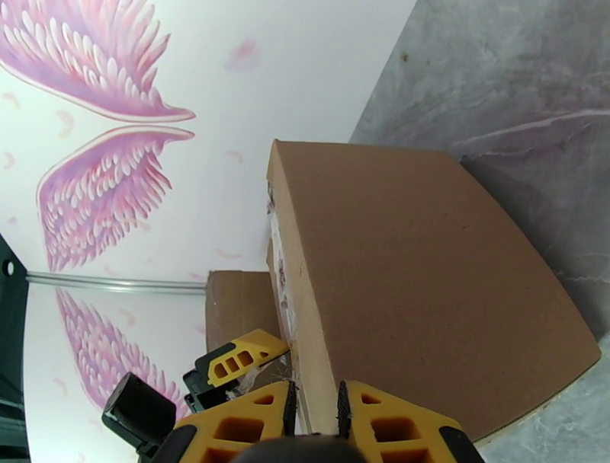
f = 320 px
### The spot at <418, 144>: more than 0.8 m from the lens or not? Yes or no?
no

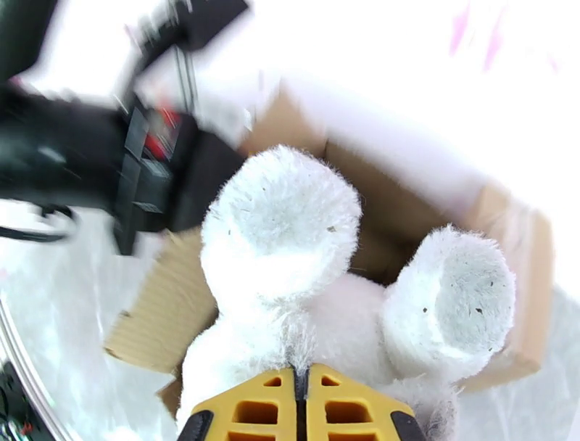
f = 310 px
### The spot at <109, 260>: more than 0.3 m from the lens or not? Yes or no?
yes

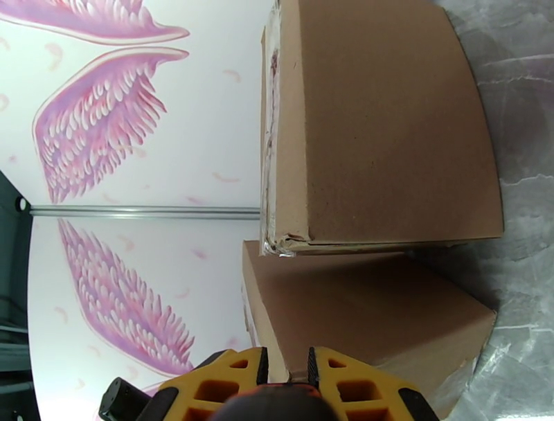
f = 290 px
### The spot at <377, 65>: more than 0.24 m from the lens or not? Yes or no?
no

